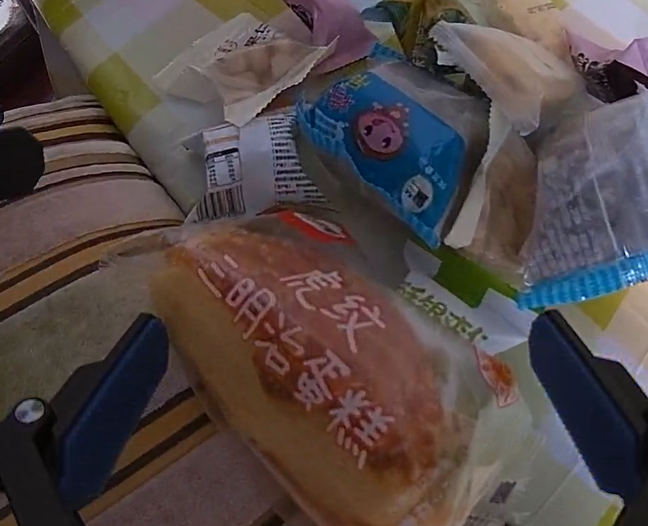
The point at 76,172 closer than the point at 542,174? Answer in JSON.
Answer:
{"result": false}
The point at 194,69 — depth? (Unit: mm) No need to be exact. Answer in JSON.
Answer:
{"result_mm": 194}
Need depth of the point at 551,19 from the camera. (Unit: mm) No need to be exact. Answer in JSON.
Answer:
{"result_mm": 183}
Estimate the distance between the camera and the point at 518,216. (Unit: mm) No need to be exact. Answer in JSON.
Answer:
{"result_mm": 147}
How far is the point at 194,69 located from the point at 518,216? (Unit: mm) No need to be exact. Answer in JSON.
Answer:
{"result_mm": 164}
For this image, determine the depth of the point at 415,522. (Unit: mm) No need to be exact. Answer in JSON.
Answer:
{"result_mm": 85}
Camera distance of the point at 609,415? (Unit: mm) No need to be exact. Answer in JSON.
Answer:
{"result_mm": 68}
